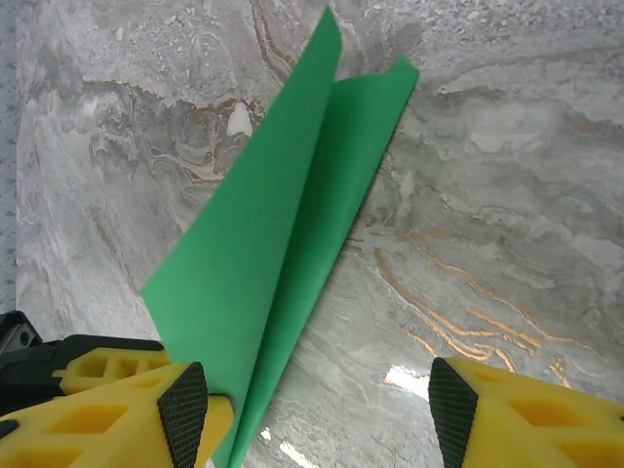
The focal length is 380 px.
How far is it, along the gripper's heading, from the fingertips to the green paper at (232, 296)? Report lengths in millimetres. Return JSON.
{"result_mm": 37}
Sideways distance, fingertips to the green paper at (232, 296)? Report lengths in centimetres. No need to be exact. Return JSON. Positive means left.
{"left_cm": 3}
